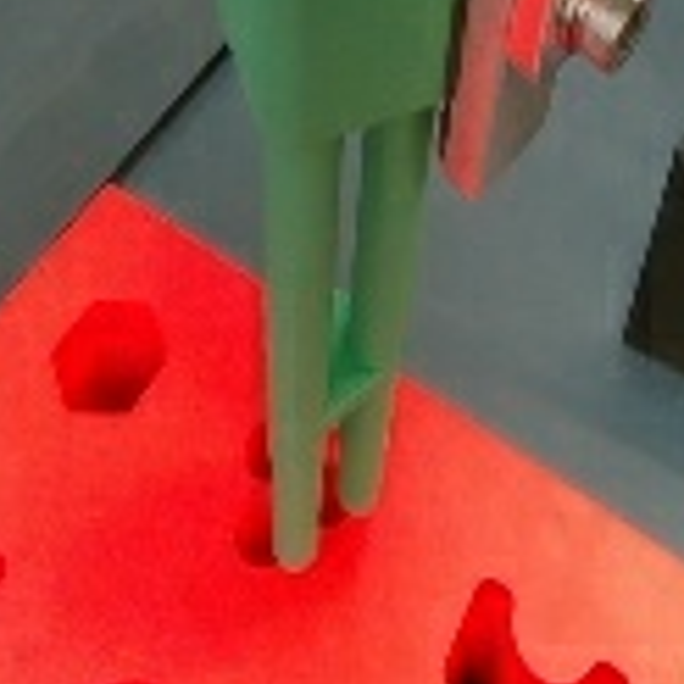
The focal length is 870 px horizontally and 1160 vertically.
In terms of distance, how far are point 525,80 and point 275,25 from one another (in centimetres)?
3.8

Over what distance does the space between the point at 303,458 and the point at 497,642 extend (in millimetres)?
84

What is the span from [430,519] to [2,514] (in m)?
0.119

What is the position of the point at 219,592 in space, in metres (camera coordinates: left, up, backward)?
(0.032, -0.049, -0.236)

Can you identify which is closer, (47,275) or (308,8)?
(308,8)

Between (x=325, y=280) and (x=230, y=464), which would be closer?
(x=325, y=280)

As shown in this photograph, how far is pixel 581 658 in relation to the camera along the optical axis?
0.228m

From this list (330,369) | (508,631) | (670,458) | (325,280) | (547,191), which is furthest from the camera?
(547,191)

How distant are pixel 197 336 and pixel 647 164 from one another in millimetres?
220

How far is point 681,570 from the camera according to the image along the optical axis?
0.240 meters

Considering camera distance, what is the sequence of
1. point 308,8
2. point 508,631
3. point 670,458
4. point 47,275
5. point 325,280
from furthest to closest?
point 670,458 → point 47,275 → point 508,631 → point 325,280 → point 308,8

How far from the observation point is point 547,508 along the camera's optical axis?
248 millimetres

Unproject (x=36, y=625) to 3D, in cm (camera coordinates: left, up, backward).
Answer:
(8.0, -5.5, -23.1)

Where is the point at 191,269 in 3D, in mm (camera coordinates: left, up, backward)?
(50, 18, -288)

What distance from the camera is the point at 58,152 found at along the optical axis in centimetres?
35.5

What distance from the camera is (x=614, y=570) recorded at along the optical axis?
0.787 feet

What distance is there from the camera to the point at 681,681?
0.741 ft

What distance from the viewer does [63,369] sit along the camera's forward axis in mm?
279

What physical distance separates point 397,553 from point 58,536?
0.093 metres

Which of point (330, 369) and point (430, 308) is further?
point (430, 308)

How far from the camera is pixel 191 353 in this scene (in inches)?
10.70

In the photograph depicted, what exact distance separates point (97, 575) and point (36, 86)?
17.8cm

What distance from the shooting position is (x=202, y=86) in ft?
1.336
